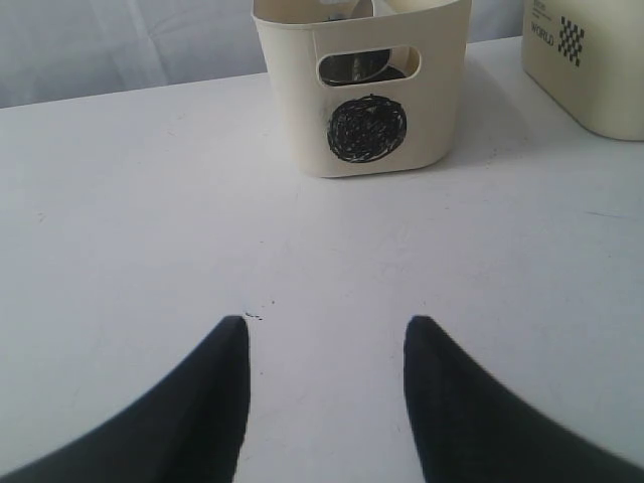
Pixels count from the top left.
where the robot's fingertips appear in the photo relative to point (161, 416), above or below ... above
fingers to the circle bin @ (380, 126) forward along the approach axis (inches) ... 11.3
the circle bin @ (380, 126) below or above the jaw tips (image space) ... above
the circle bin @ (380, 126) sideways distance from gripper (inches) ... 1.8 to the right
